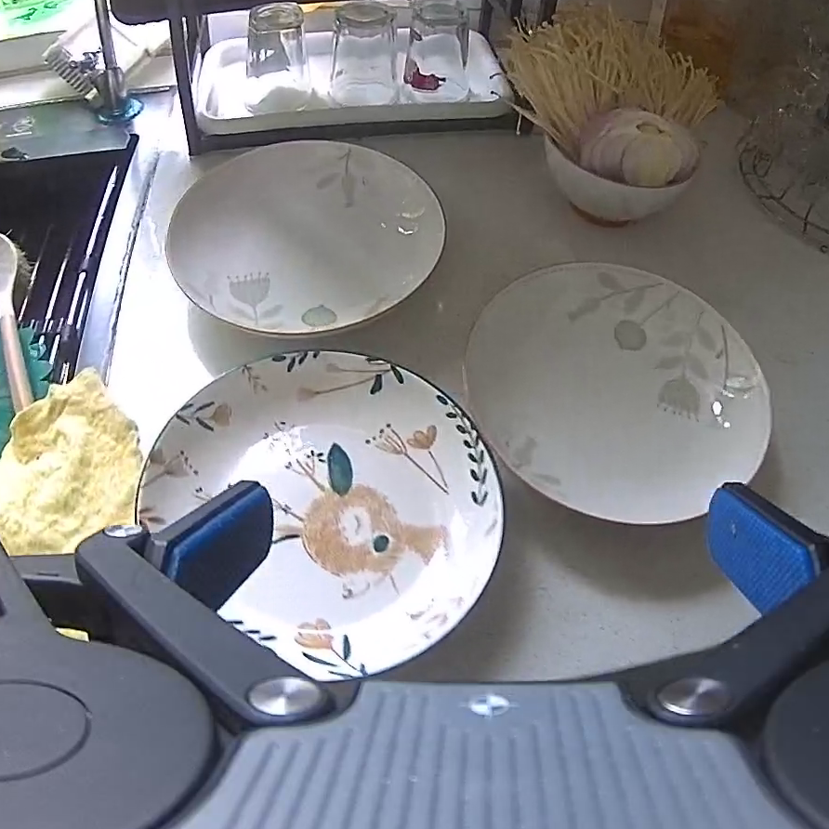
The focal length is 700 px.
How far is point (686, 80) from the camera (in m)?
0.513
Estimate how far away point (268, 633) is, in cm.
29.8
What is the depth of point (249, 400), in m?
0.371
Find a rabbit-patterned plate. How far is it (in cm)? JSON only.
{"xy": [343, 506], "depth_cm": 35.0}
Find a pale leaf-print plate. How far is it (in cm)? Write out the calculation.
Position in the image: (615, 387)
Endpoints: (467, 344), (768, 444)
Span in the image = sqrt((768 - 467)^2 + (444 - 344)^2) = 317 px
Actual span ≈ 18.4 cm
Distance from the camera = focal length * actual span / span in the image = 700 * 18.4 / 317 = 40.6 cm
